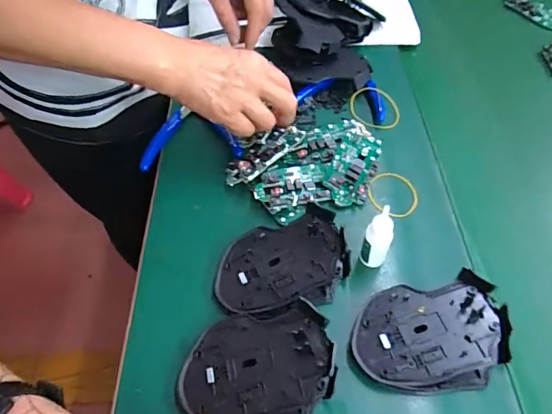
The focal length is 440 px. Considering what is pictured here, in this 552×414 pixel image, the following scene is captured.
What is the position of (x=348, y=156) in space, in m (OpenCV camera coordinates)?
(0.077, -0.053, 0.454)

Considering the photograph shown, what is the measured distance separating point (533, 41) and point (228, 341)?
1.936ft

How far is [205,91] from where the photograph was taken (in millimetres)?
398

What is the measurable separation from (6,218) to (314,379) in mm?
1318

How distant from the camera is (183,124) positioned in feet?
1.68

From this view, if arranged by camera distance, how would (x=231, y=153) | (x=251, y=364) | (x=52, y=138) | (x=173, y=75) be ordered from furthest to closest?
(x=52, y=138) → (x=231, y=153) → (x=173, y=75) → (x=251, y=364)

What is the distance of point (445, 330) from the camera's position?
0.34m

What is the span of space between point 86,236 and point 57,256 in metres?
0.09

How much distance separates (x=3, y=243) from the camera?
1.29 m

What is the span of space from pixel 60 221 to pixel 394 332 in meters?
1.22

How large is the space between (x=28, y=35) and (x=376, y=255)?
324 mm

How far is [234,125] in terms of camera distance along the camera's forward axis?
0.42m

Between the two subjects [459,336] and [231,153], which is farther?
[231,153]

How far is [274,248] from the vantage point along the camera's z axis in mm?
387

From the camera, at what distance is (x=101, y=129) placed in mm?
552

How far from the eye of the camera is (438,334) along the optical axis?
1.112ft

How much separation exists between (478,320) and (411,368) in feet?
0.21

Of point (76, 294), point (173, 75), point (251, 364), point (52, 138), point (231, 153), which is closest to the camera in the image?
point (251, 364)

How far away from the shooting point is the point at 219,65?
397 mm

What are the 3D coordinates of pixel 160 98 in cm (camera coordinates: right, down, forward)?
(-14.2, -13.4, 53.6)

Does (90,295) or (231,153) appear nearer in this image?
(231,153)

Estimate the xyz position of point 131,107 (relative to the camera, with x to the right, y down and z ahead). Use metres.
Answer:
(-0.179, -0.123, 0.540)

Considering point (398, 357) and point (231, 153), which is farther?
point (231, 153)
